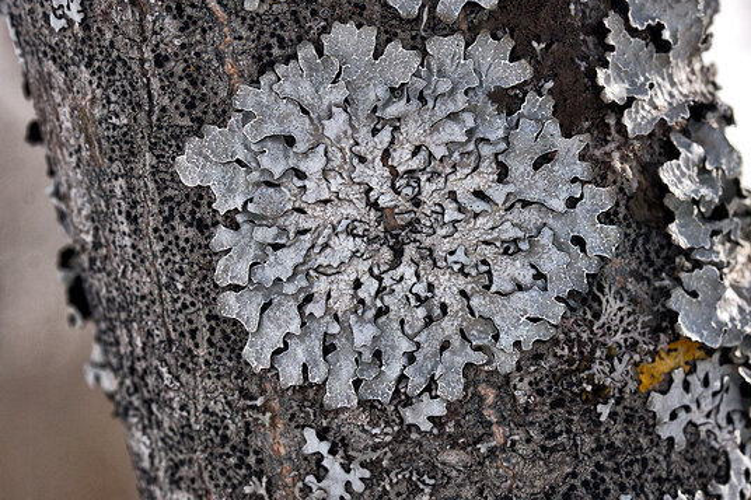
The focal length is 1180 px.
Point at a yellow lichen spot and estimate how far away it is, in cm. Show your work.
Pixel: (670, 362)
Edge pixels: (641, 380), (699, 343)
Apparent span = √((699 − 641)² + (380 − 343)²) = 69 px
True span ≈ 1.1 cm
Depth = focal length × true span / apparent span = 1180 × 1.1 / 69 = 18.8 cm
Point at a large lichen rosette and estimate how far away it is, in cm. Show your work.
Pixel: (395, 213)
Edge pixels: (181, 175), (614, 230)
Apparent span = √((614 − 181)² + (230 − 175)²) = 436 px
True span ≈ 6.4 cm
Depth = focal length × true span / apparent span = 1180 × 6.4 / 436 = 17.3 cm
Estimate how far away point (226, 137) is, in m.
0.170
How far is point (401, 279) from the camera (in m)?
0.174
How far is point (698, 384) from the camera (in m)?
0.185
